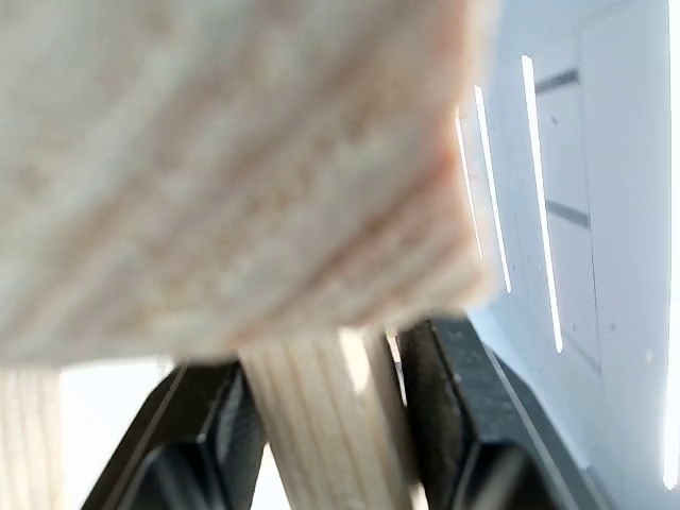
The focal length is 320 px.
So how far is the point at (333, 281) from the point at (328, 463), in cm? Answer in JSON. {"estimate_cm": 3.6}
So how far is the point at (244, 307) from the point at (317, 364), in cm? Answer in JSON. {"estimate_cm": 1.8}
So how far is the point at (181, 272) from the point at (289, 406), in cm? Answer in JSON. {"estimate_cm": 3.3}
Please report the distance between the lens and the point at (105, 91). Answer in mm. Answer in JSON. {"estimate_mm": 53}
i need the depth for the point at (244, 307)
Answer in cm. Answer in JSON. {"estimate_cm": 6.2}
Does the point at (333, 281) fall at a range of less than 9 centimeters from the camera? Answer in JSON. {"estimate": true}
